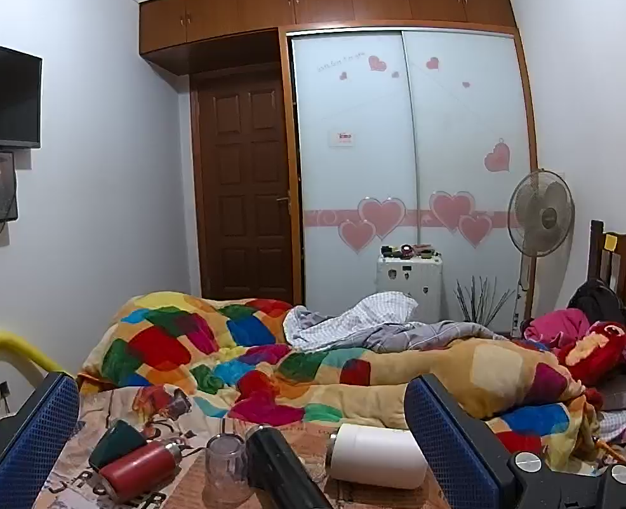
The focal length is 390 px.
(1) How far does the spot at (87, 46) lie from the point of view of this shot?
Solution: 1.8 metres
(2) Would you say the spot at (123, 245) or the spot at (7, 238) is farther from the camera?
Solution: the spot at (123, 245)
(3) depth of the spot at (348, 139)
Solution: 2.3 metres
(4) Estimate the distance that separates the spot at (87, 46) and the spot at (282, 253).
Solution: 2.1 metres
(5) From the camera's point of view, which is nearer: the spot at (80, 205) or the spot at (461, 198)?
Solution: the spot at (80, 205)
